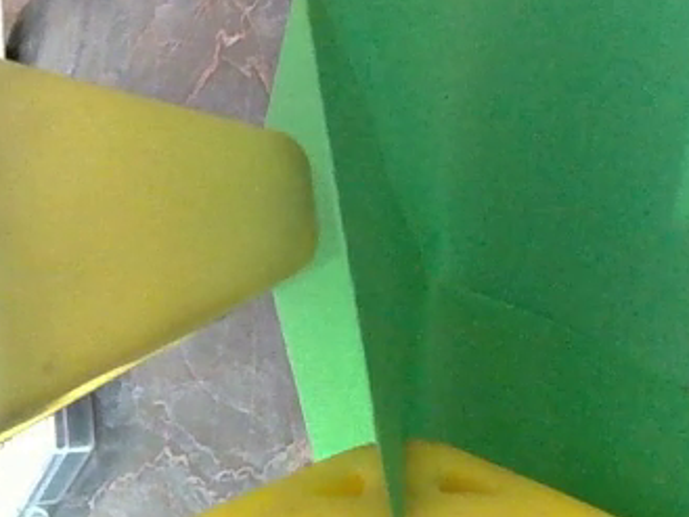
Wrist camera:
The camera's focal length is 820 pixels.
Does the spot at 262,505 appear deeper in the image than the spot at 212,19? Reply YES or NO. -> NO.
Tell me the distance from the camera to the spot at 227,193. Measure in mm. -> Approx. 85 millimetres.
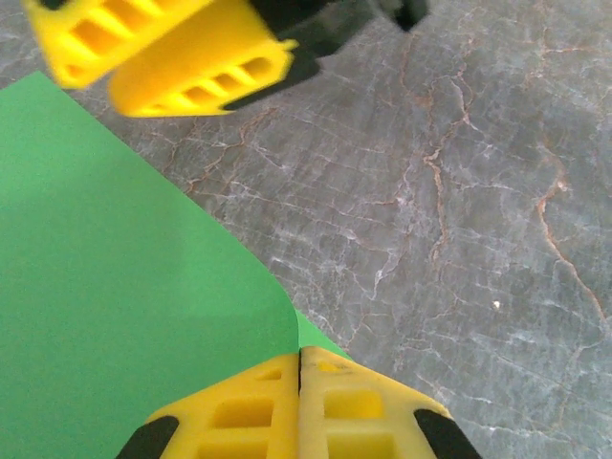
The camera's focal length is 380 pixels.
Does the spot at 359,135 appear deeper in the image than the spot at 259,72? Reply YES or NO. -> YES.
Tell me the distance from the camera to the spot at 30,21. Measure in mm. -> Approx. 193 millimetres.
